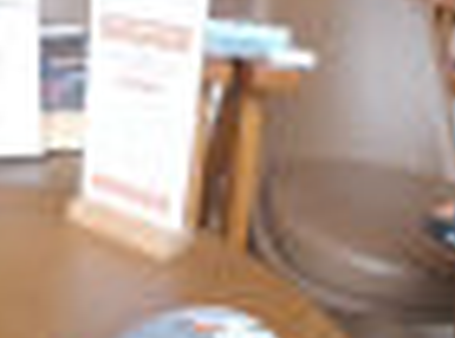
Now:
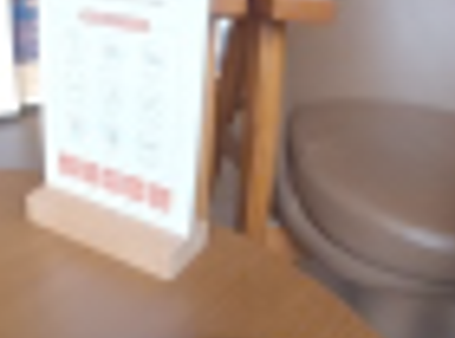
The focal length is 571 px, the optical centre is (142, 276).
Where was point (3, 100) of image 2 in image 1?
[29, 143]
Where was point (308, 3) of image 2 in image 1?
[282, 76]
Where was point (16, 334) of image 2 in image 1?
[63, 282]
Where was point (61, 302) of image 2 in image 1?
[93, 266]
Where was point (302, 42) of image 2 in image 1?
[278, 108]
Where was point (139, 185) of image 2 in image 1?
[148, 195]
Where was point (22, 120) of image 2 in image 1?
[46, 160]
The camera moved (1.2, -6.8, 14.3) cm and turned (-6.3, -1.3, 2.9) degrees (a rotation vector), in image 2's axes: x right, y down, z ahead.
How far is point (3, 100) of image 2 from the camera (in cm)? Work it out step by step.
Match in image 1: (29, 143)
Lens distortion: too large to triangulate
Depth by eye ≈ 70.5 cm
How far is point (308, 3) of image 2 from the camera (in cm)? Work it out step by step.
Match in image 1: (282, 76)
Lens distortion: too large to triangulate
Depth by eye ≈ 51.4 cm
